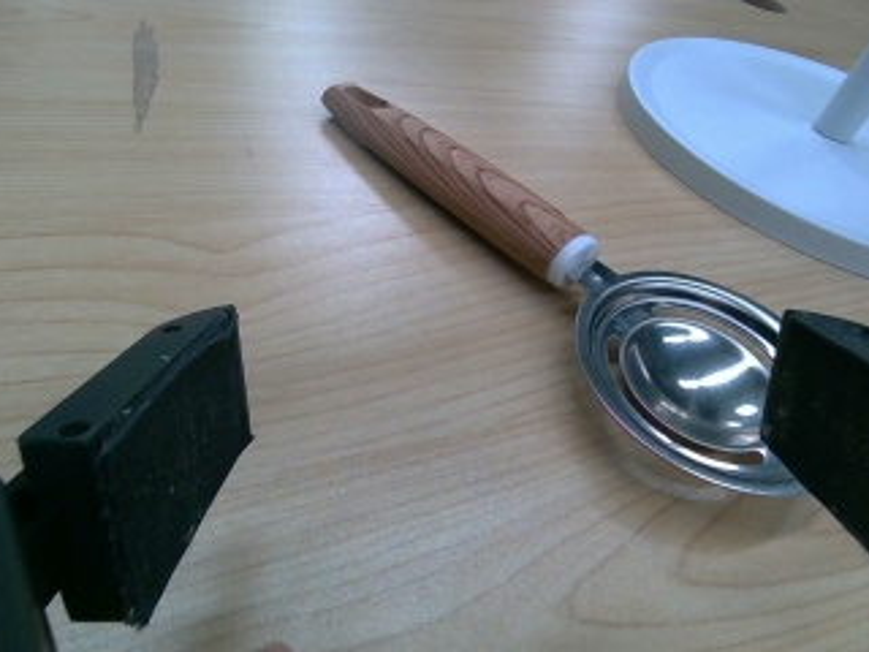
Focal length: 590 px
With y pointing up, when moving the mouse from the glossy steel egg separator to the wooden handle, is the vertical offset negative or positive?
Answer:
Positive
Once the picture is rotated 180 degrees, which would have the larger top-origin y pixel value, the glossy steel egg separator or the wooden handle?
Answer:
The wooden handle
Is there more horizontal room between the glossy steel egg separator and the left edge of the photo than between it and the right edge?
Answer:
Yes
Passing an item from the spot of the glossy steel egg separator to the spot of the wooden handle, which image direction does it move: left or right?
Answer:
Left
